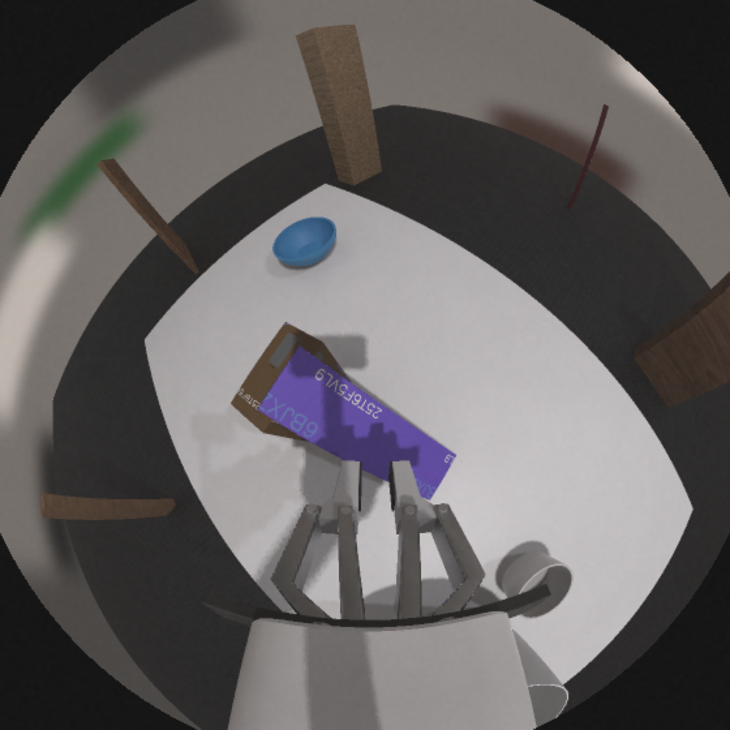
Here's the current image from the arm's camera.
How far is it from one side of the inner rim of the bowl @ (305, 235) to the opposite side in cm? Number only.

10.7

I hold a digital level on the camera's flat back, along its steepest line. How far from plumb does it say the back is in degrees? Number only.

68

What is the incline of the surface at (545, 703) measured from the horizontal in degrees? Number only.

88

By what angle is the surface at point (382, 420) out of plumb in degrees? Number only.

52

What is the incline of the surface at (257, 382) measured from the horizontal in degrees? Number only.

0

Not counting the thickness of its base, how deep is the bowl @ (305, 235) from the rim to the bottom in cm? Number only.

4.0

